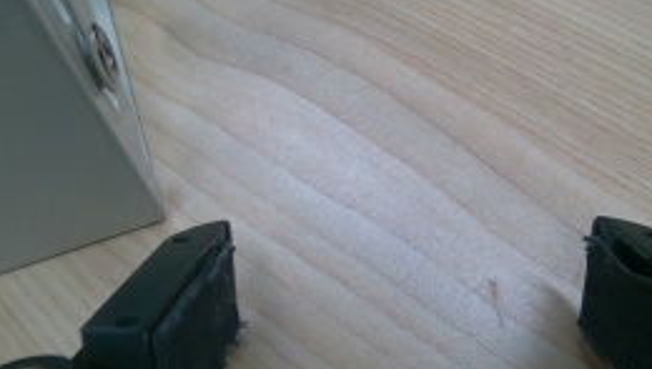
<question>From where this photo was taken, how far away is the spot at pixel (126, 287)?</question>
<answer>Approx. 71mm</answer>
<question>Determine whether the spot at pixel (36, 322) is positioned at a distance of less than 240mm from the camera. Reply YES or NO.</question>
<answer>YES</answer>
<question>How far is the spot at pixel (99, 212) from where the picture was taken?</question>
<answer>Approx. 95mm</answer>
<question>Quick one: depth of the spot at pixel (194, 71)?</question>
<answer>Approx. 144mm</answer>
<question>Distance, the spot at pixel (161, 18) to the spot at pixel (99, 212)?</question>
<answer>Approx. 79mm</answer>
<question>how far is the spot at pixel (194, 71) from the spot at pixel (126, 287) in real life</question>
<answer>Approx. 85mm</answer>
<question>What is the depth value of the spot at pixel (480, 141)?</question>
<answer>Approx. 127mm</answer>
